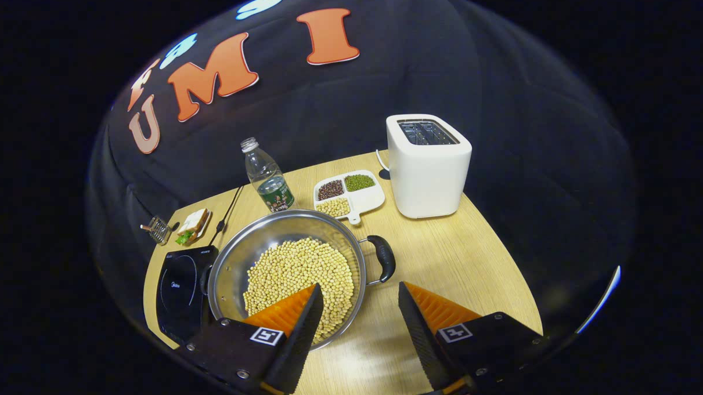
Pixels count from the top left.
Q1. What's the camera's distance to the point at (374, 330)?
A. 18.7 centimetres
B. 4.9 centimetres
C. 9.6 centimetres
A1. A. 18.7 centimetres

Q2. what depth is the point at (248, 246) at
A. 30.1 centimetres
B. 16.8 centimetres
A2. A. 30.1 centimetres

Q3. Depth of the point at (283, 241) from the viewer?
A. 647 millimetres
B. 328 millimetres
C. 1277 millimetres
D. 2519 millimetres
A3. B. 328 millimetres

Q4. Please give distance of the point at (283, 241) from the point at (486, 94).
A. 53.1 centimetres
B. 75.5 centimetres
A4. B. 75.5 centimetres

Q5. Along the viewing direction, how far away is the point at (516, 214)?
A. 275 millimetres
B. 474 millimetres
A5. B. 474 millimetres

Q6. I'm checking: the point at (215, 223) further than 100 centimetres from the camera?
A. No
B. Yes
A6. A. No

